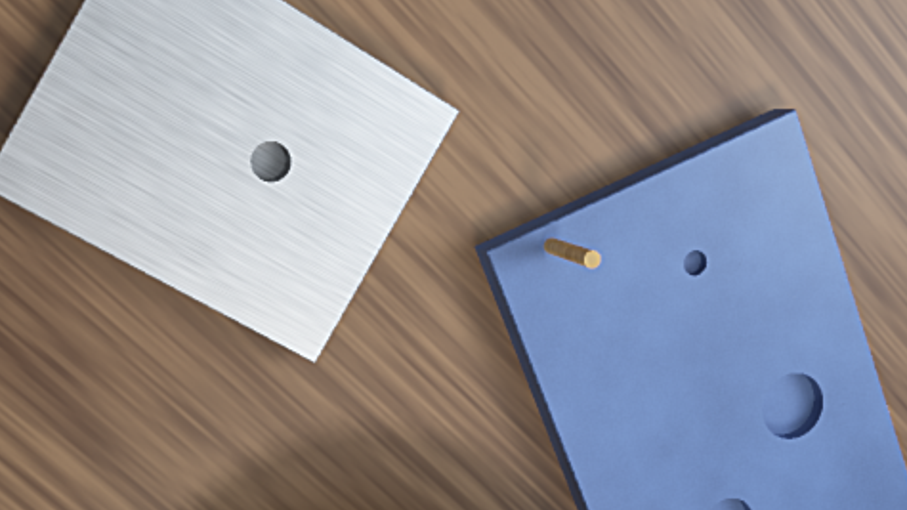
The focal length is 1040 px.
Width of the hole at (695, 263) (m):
0.010
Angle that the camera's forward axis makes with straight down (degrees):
19
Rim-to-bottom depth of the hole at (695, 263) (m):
0.005
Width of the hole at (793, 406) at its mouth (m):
0.027
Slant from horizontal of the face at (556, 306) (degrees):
0
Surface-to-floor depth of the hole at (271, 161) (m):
0.015
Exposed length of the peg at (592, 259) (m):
0.036
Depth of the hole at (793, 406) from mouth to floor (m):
0.006
